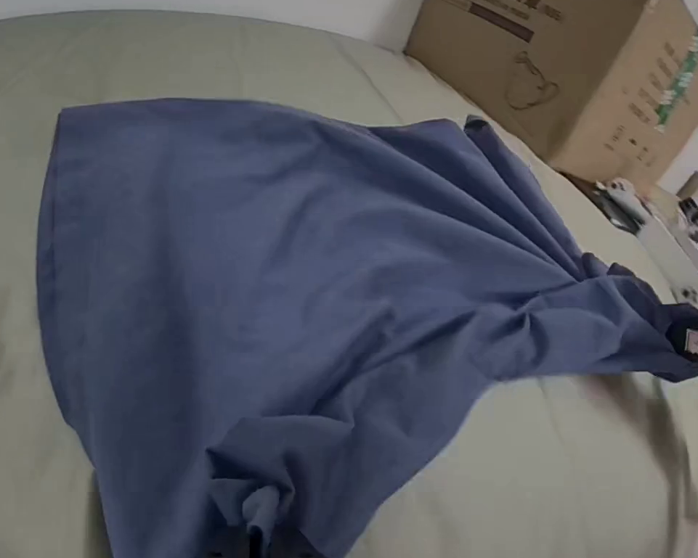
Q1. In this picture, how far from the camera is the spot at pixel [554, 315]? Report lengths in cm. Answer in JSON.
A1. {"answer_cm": 28.5}

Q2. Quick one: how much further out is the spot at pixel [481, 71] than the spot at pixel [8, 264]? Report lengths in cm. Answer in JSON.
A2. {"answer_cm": 71.7}

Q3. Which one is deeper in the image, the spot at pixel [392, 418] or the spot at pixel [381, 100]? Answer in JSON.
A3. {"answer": "spot at pixel [381, 100]"}

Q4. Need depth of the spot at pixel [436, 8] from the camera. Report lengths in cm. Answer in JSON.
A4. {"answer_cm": 99.0}

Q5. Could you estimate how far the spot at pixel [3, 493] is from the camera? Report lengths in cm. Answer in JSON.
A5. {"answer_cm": 10.5}

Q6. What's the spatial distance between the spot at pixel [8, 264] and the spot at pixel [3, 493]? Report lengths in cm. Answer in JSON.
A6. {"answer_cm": 13.4}

